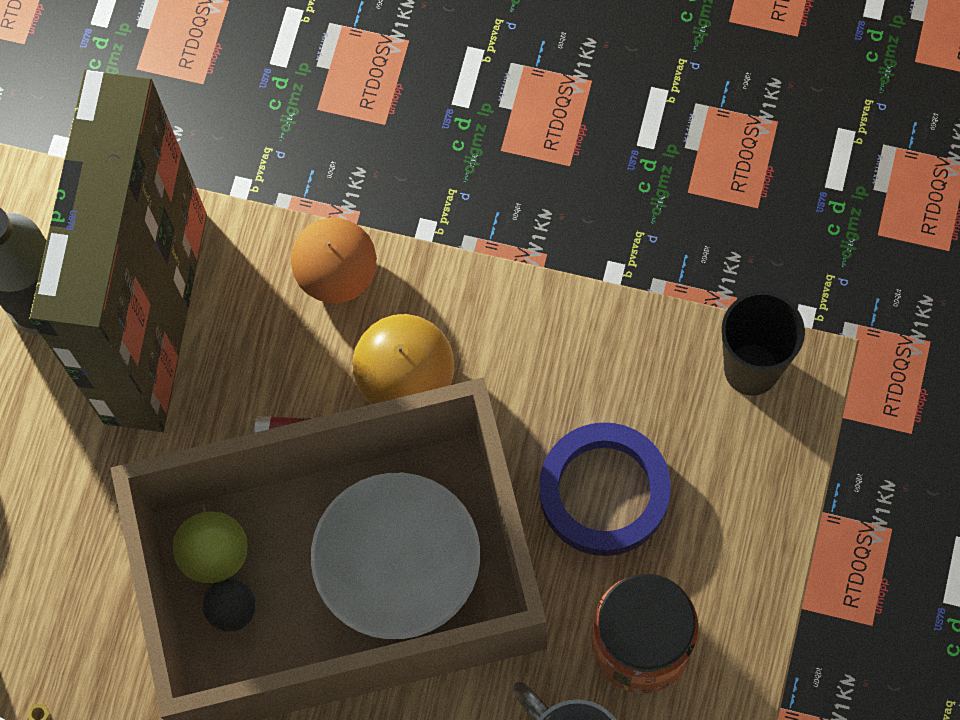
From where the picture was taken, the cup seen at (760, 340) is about 6.2 feet away.
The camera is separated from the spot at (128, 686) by 6.0 feet.
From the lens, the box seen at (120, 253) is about 5.4 feet away.
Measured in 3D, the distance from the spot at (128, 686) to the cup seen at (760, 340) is 1.9 feet.
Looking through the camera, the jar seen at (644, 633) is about 5.6 feet away.
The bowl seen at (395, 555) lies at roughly 6.1 feet from the camera.
